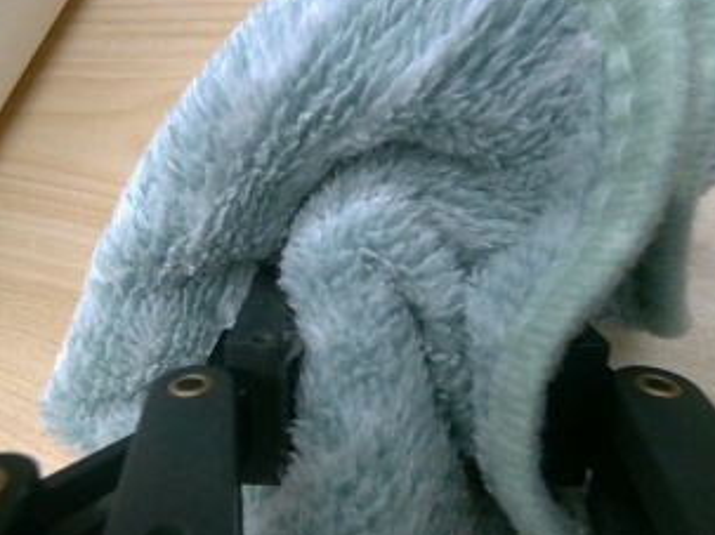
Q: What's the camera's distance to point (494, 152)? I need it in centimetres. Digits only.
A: 6.8
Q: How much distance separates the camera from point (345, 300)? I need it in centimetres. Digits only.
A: 7.3
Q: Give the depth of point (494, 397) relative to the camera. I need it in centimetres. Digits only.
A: 6.9
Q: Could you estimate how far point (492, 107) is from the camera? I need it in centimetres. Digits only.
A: 6.4
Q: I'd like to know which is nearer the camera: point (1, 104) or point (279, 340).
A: point (279, 340)
